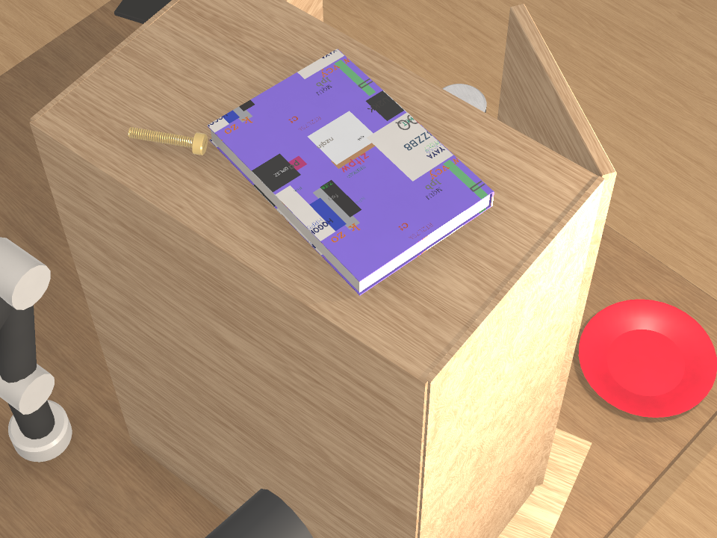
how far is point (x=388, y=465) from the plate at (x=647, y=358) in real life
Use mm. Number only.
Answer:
665
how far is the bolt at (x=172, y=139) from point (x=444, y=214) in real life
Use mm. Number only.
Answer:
249
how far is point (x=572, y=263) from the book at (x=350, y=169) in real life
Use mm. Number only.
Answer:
229
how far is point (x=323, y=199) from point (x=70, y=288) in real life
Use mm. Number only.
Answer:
812
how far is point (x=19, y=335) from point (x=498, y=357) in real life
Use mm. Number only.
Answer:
604
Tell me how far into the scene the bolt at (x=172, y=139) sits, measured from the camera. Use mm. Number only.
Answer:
1165
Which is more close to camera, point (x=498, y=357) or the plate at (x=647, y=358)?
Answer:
point (x=498, y=357)
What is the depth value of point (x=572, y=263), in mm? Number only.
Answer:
1214
